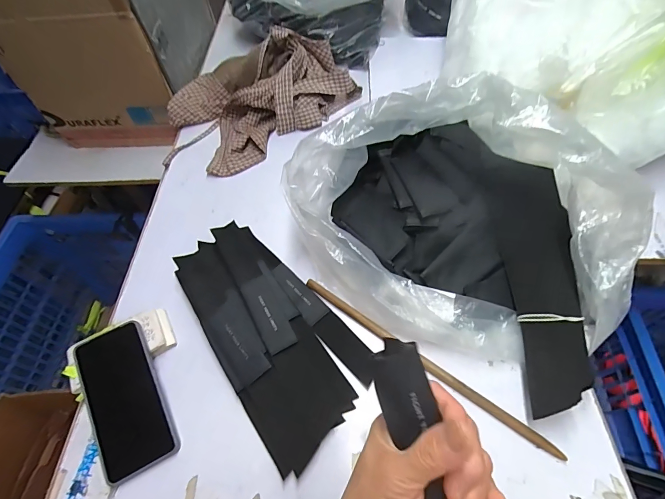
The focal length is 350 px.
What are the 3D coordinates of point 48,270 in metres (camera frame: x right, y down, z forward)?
(-0.822, 0.062, 1.019)

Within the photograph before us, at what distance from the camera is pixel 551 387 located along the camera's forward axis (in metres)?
0.38

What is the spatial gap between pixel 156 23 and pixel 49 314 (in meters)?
0.91

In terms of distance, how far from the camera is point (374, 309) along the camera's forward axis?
0.46 meters

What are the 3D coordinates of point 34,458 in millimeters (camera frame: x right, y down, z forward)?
(-621, 435, 735)

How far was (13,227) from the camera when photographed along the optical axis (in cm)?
92.3

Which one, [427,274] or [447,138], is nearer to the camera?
[427,274]

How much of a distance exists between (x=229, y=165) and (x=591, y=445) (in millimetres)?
644

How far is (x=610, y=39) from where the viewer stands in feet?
1.54

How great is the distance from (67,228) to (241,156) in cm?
72.1

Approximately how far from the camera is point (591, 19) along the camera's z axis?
0.50 m

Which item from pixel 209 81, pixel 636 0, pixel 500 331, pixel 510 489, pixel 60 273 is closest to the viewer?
pixel 510 489

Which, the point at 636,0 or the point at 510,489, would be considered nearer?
the point at 510,489

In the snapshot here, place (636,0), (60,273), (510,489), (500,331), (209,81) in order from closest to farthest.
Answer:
(510,489) → (500,331) → (636,0) → (209,81) → (60,273)

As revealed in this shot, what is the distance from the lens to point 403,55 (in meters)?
0.78

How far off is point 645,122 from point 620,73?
3.16 inches

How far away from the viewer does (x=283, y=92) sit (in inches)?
25.87

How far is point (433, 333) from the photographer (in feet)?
1.40

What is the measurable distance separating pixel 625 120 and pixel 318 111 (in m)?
0.49

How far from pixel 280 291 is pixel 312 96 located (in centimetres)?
41.8

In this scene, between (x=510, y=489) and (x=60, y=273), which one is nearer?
(x=510, y=489)

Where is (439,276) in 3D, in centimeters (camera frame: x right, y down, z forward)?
(13.9, 3.4, 45.7)

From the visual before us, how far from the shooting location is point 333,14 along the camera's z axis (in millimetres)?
750
